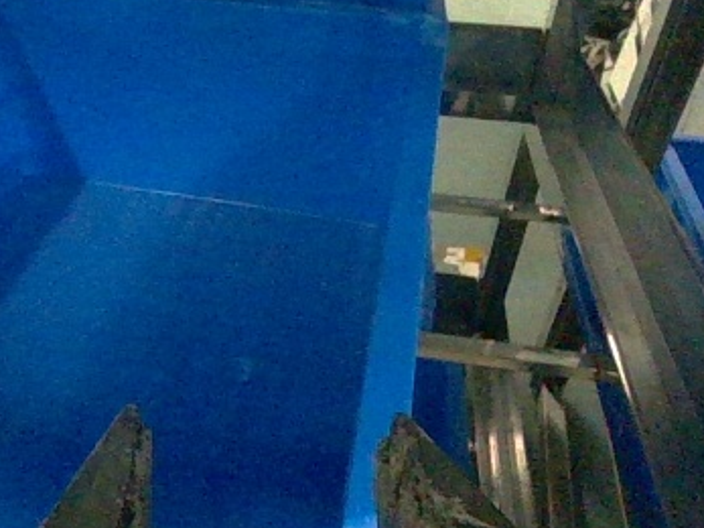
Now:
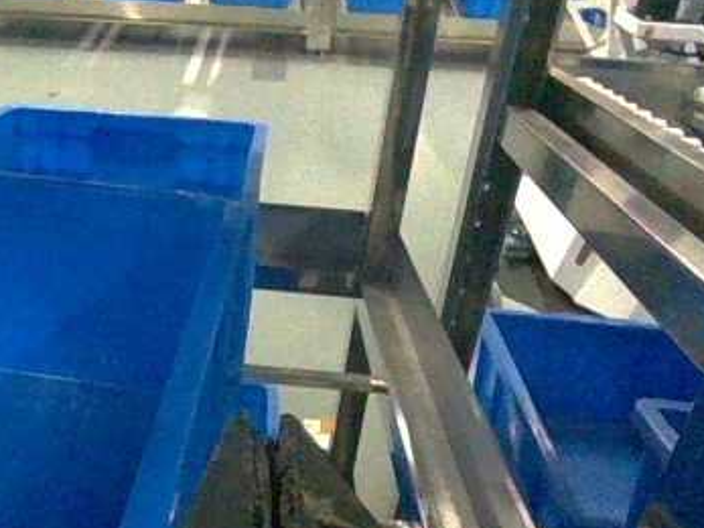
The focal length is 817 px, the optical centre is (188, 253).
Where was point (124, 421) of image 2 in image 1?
[303, 246]
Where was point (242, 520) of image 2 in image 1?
on the gripper
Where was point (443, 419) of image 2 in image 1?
[632, 252]
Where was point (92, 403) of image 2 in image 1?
[269, 228]
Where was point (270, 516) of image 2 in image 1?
on the gripper
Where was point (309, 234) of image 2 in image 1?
[473, 53]
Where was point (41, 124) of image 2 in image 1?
out of view
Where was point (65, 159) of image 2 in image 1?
out of view
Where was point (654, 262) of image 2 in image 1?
out of view
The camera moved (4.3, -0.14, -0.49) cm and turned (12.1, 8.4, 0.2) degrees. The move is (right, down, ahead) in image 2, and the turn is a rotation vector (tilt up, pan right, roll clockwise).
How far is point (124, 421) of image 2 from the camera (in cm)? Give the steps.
Match in image 1: (303, 246)
Lens distortion: small
Without the rotation = (303, 246) rotated by (-12.1, -8.4, -0.2) degrees = (183, 420)
Shift in x = 183 − 124 = 59 px
Pixels from centre = 183 − 188 = -5 px
Depth = (focal length × move right − pixels from centre × move ahead) / shift = (817 × 4.3 − (-5) × (-0.49)) / 59 = (3513.1 − 2.45) / 59 = 3510.65 / 59 = 59.5 cm
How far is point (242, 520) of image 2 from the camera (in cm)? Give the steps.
Match in image 1: it moves with the camera, so can't triangulate
Estimated depth ≈ 7.9 cm
